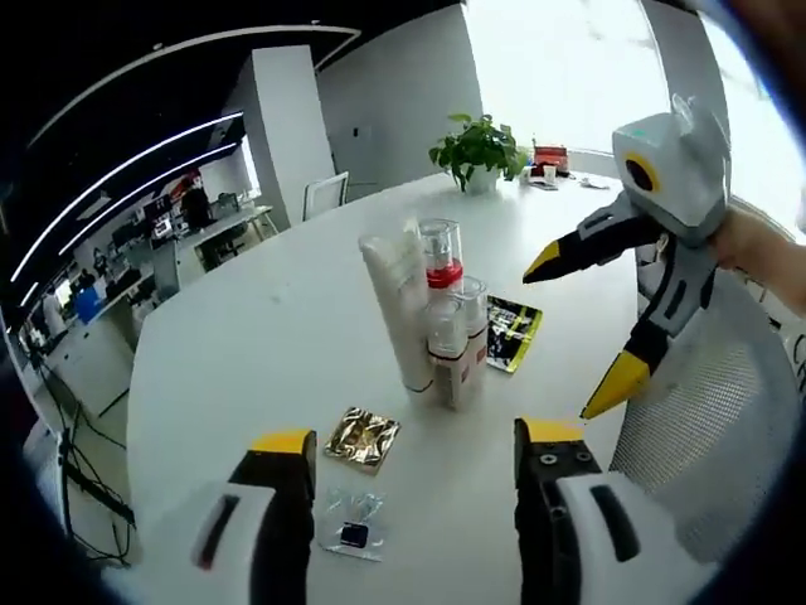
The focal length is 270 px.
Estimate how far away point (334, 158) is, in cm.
332.0
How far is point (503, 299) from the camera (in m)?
0.389
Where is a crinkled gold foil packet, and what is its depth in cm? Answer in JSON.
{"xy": [362, 437], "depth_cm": 23.9}
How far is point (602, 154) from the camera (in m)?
1.515
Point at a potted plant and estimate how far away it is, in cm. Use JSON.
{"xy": [482, 151], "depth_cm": 84.5}
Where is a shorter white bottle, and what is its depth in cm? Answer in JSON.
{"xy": [443, 314], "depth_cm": 18.9}
